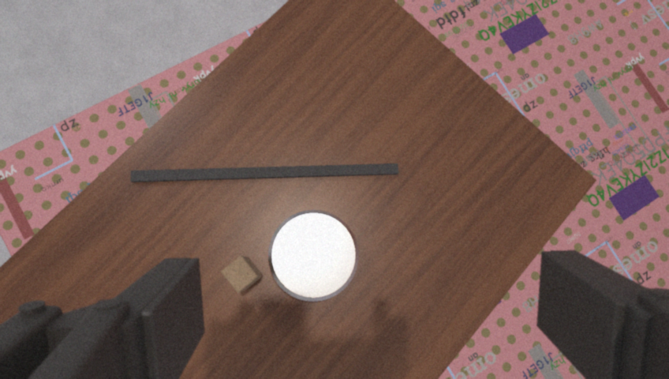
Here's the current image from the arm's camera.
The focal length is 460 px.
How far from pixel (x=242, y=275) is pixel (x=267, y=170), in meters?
0.122
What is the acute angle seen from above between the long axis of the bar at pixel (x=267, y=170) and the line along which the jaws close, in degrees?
2
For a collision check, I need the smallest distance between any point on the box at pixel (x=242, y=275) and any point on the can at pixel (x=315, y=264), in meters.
0.009
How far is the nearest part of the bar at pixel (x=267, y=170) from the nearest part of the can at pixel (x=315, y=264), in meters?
0.038
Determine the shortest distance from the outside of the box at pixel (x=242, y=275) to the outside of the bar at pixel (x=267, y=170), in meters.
0.079
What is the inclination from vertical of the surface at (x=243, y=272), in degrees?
90
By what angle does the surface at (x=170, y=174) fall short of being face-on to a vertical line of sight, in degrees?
0
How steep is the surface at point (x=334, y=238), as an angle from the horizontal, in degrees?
0
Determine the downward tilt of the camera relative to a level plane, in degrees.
79
